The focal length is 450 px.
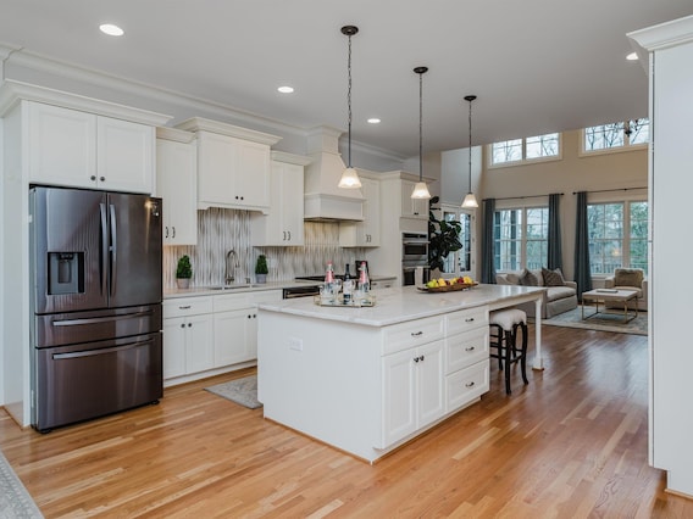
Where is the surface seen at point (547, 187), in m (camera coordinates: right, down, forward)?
(4.85, -1.76, 11.00)

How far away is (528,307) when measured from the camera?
7.74 meters

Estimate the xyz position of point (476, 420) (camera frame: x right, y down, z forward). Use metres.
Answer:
(0.95, 1.18, 3.31)

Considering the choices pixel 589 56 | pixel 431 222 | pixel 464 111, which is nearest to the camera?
pixel 589 56

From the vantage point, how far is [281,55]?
364 cm

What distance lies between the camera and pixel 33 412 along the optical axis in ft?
10.2

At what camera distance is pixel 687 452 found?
89.6 inches

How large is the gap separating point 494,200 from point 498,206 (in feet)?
0.62

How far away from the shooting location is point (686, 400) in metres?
2.27

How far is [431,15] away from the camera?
3036mm

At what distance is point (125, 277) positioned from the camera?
3.41 m

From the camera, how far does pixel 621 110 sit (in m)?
5.13

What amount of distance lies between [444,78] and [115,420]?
3.94 m

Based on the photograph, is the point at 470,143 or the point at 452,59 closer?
the point at 452,59

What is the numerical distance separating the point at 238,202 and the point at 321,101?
1381 millimetres

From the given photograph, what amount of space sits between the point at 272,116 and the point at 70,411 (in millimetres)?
3648

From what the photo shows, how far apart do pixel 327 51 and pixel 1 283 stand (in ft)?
10.3

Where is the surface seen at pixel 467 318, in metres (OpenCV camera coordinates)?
(0.92, 0.45, 3.43)

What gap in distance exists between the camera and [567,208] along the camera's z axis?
10667mm

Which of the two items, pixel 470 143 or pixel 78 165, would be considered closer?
pixel 78 165

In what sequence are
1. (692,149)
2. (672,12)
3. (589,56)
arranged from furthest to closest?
(589,56) → (672,12) → (692,149)

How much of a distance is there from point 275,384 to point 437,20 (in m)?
2.79
